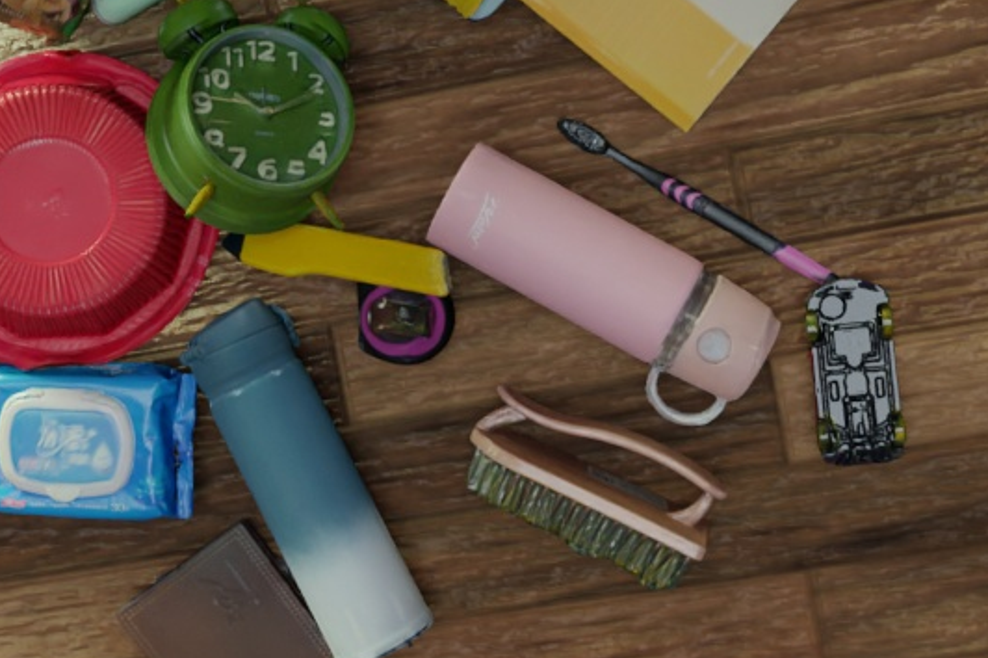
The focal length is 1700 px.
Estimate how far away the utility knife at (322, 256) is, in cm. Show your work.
Edges: (222, 240), (448, 271)
Physical size across the line of sight ≈ 13.3 cm
Size in the image = √((448 - 222)² + (271 - 240)²) = 228 px
Distance = focal length · physical size / size in the image = 1700 · 13.3 / 228 = 99.2 cm
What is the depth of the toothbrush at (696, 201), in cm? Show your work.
Edges: (558, 120), (828, 281)
Physical size across the line of sight ≈ 18.0 cm
Size in the image = √((828 - 558)² + (281 - 120)²) = 314 px
Distance = focal length · physical size / size in the image = 1700 · 18.0 / 314 = 97.5 cm
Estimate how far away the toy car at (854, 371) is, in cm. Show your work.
Edges: (844, 277), (864, 464)
Physical size across the line of sight ≈ 10.6 cm
Size in the image = √((864 - 844)² + (464 - 277)²) = 188 px
Distance = focal length · physical size / size in the image = 1700 · 10.6 / 188 = 95.9 cm
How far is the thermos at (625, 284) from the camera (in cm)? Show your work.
Edges: (444, 192), (752, 384)
Physical size across the line of sight ≈ 20.6 cm
Size in the image = √((752 - 444)² + (384 - 192)²) = 363 px
Distance = focal length · physical size / size in the image = 1700 · 20.6 / 363 = 96.5 cm
